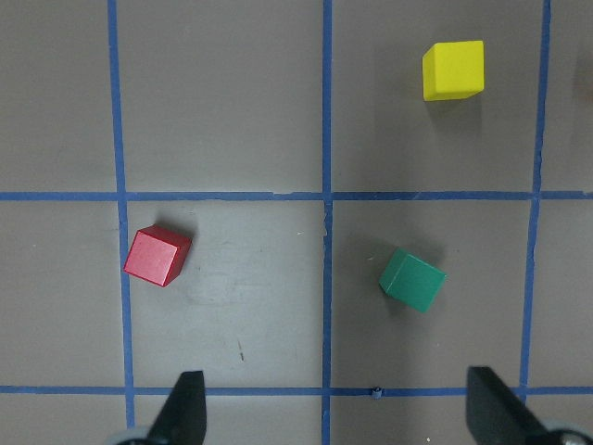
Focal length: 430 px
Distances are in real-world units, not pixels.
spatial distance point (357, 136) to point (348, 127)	0.6 inches
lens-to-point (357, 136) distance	19.4 inches
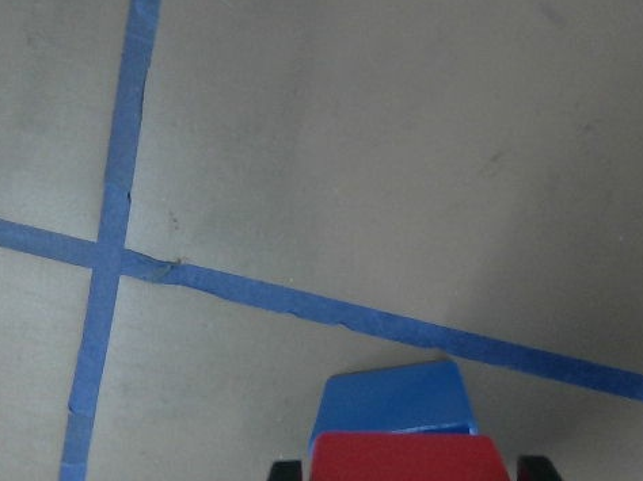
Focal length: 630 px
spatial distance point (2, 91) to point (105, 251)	2.5 inches
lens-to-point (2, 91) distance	8.8 inches
